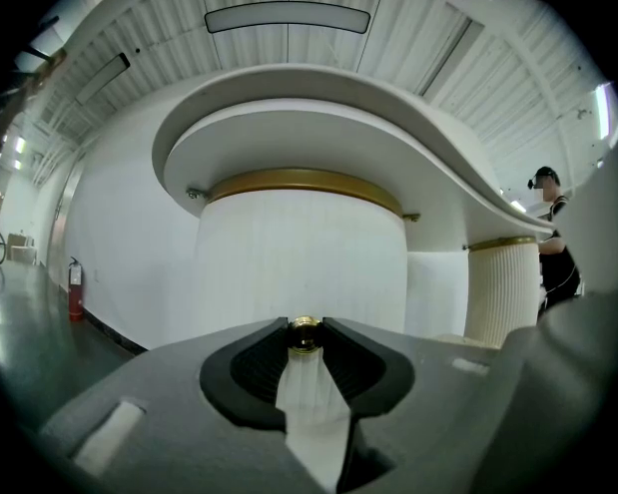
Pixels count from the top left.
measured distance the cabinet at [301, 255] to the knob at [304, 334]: 6cm.
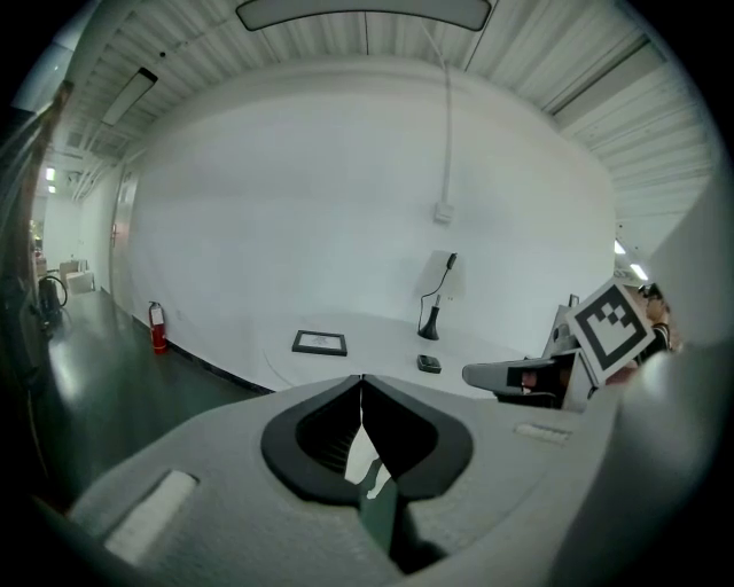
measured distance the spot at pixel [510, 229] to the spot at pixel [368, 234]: 82cm.
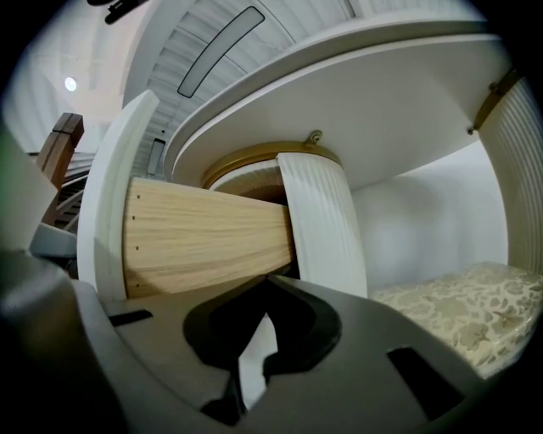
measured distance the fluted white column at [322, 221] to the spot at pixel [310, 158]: 10cm.
